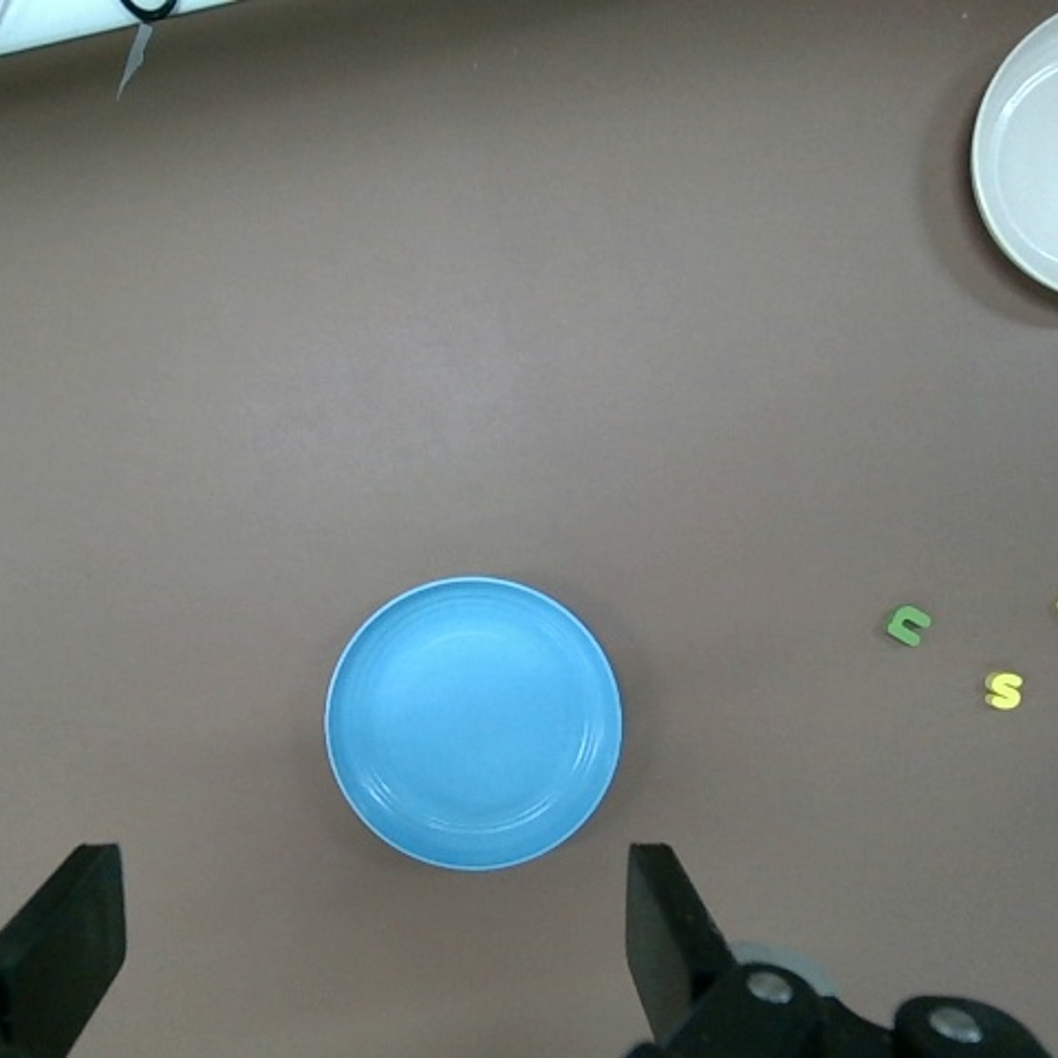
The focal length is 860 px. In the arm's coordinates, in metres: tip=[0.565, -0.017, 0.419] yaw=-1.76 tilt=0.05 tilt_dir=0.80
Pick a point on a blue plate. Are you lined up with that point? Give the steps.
Blue plate: pixel (474, 724)
Going straight down, the gripper lands at: (446, 595)
Gap right in the picture ≈ 0.018 m
Gap up in the picture ≈ -0.090 m
Picture right, in the arm's axes = (cos(yaw), sin(yaw)) = (cos(-1.76), sin(-1.76)) = (-0.188, -0.982)
Picture up, in the arm's axes = (-sin(yaw), cos(yaw)) = (0.982, -0.188)
Move = gap right × picture right + gap up × picture up = 0.018 × (-0.188, -0.982) + (-0.090) × (0.982, -0.188) = (-0.092, -0.001) m
New position = tip + move = (0.565, -0.017) + (-0.092, -0.001) = (0.473, -0.018) m
Distance to move = √((-0.092)² + (-0.001)²) = 0.092 m
Lined up (within 0.02 m)? 0.092 ≥ 0.02, so no
